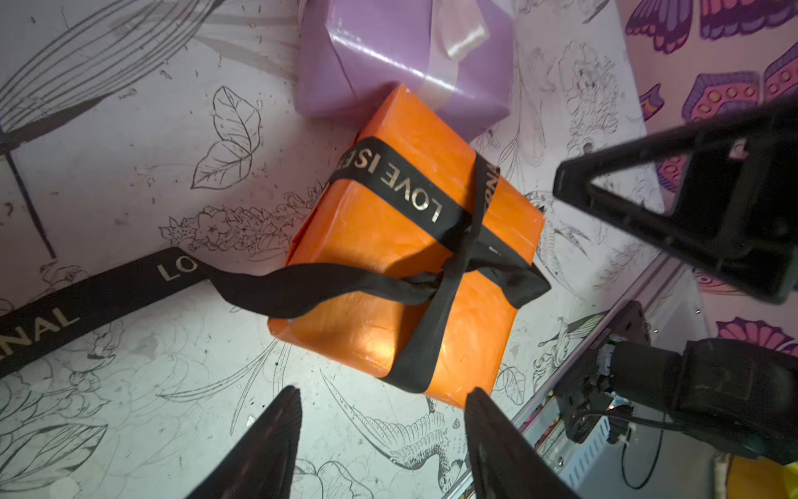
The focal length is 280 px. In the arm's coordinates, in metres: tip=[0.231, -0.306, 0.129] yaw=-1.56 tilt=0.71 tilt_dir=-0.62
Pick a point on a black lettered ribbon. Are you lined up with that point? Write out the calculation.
Black lettered ribbon: pixel (389, 181)
Going straight down, the gripper lands at: (346, 366)
Error right in the picture: about 0.020 m
Error up in the picture: about 0.085 m
Picture right, in the arm's axes = (cos(yaw), sin(yaw)) = (cos(-1.56), sin(-1.56)) = (0.011, -1.000)
Picture up, in the arm's axes = (-sin(yaw), cos(yaw)) = (1.000, 0.011)
Move = error right * picture right + error up * picture up = 0.020 * (0.011, -1.000) + 0.085 * (1.000, 0.011) = (0.085, -0.019) m
Target = tip + move = (0.231, -0.306) + (0.085, -0.019) = (0.316, -0.325) m
Distance to move = sqrt(0.085^2 + (-0.019)^2) = 0.087 m
Lined up (within 0.02 m)? 0.087 >= 0.02, so no
